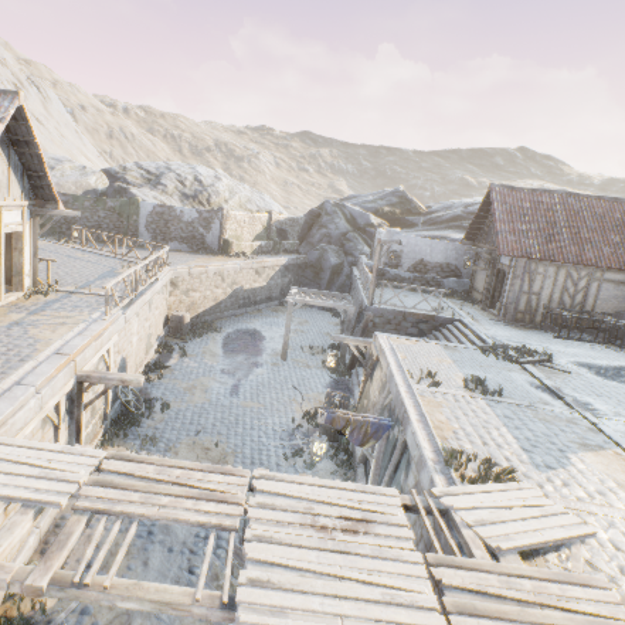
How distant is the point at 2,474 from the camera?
5.50 m

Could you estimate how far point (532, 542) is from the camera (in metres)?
6.14

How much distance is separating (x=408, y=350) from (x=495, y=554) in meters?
8.97

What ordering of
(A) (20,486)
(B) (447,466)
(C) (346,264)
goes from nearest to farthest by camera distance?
(A) (20,486), (B) (447,466), (C) (346,264)

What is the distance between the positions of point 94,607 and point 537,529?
7.36 m

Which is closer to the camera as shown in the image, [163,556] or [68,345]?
[163,556]

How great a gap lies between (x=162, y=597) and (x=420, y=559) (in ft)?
9.39

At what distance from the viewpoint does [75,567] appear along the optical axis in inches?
335

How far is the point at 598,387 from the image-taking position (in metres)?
13.7

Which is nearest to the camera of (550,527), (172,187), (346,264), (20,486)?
(20,486)

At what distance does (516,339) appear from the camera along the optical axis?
18193 millimetres

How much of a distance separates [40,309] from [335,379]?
12.0 m

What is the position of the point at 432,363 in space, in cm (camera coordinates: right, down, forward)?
(345, 148, 1375)

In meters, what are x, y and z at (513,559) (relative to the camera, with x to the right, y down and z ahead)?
(2.41, 2.99, 5.87)

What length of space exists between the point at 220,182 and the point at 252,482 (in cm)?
3860

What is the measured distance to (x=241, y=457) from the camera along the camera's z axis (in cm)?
1318

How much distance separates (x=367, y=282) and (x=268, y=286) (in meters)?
10.6

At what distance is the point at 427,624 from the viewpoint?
15.0 feet

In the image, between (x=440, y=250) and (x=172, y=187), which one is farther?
(x=172, y=187)

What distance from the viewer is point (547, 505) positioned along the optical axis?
725 centimetres

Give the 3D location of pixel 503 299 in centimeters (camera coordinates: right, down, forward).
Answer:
(854, -61, 2154)

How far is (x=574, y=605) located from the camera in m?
5.15
